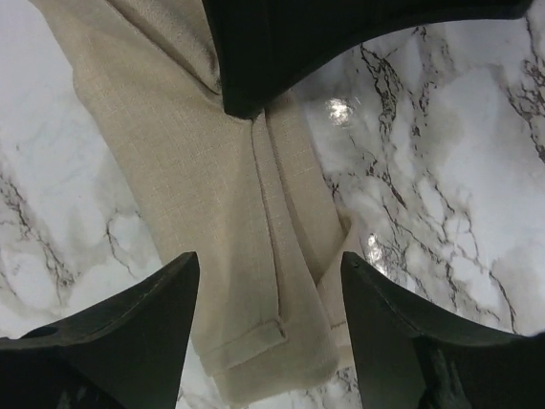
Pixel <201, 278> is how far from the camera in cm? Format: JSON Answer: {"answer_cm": 18.2}
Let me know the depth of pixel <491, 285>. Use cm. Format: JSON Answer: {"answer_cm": 18.5}
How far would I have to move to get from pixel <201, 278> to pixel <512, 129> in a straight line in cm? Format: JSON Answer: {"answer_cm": 16.6}
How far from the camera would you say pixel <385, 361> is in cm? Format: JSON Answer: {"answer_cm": 8.1}
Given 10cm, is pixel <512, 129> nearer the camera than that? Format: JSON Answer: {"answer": false}
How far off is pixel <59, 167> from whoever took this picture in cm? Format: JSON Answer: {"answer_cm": 20.5}
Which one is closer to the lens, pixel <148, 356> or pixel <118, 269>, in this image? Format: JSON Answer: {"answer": "pixel <148, 356>"}
